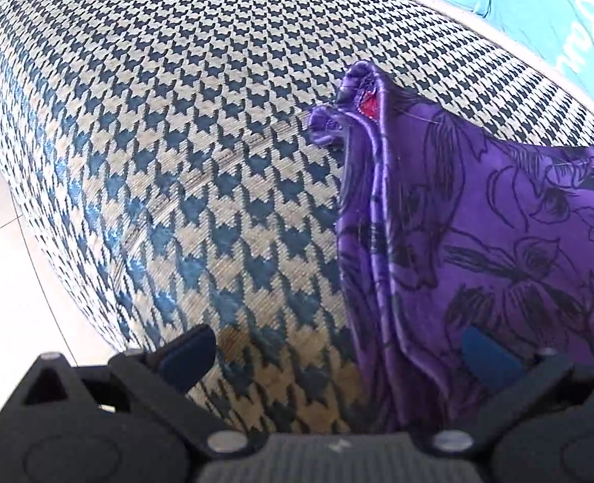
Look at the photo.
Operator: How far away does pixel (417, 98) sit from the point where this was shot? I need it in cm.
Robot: 20.2
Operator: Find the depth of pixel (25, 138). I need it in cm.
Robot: 23.1
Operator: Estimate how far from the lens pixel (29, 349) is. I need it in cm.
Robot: 45.0
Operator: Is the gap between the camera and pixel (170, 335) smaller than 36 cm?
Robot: Yes
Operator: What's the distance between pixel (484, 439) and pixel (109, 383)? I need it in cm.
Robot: 8.6
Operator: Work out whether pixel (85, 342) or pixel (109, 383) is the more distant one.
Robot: pixel (85, 342)
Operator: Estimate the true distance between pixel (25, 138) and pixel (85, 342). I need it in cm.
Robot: 34.3
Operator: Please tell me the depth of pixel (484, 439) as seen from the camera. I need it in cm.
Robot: 5.8
